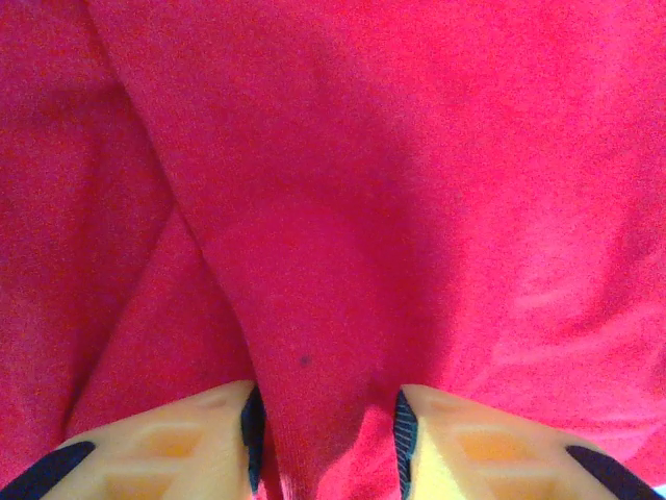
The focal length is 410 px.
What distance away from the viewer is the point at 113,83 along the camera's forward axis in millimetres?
74

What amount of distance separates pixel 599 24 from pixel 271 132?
79 mm

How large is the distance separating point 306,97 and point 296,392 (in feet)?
0.20

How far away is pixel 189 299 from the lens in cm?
8.7

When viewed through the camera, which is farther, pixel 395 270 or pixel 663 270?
pixel 663 270

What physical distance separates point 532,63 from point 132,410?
0.385 ft

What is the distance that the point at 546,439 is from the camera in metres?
0.07

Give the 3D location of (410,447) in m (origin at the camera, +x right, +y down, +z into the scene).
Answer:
(0.017, 0.039, 0.083)

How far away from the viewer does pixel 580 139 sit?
100mm

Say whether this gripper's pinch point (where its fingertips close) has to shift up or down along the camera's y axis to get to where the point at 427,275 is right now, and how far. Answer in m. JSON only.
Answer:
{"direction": "up", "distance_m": 0.029}

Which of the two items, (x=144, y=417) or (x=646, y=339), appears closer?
(x=144, y=417)

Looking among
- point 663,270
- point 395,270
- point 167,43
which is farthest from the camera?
point 663,270

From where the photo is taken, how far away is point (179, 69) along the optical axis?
2.92 inches

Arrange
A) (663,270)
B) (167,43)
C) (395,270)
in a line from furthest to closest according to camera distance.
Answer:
(663,270), (395,270), (167,43)

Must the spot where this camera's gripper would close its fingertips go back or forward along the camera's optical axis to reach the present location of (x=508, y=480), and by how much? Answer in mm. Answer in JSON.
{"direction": "back", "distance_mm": 35}

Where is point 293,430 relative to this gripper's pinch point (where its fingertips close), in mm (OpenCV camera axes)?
(-8, 4, -5)

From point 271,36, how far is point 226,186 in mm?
29

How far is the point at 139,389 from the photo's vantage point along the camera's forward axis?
88 mm

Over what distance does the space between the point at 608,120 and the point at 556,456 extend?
0.08m

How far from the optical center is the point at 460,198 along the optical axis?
3.70 inches

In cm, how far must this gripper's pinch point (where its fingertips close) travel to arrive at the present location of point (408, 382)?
2.2

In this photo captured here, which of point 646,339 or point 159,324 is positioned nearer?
point 159,324

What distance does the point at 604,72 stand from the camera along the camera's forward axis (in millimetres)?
96

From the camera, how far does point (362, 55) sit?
0.08m

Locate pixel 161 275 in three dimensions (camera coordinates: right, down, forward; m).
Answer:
(-0.034, 0.005, 0.085)

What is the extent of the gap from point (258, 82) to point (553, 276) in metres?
0.09

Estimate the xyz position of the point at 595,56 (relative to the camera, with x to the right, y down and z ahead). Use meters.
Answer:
(0.063, -0.046, 0.094)
